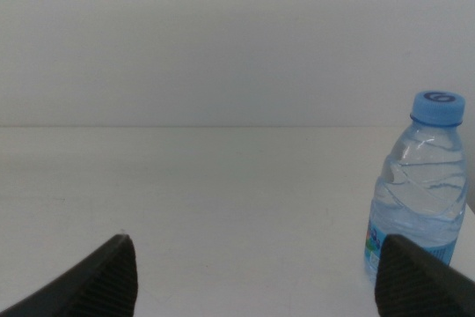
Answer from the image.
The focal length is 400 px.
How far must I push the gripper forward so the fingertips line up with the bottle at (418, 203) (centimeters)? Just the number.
14.2
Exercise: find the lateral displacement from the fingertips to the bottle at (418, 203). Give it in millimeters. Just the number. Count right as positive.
116
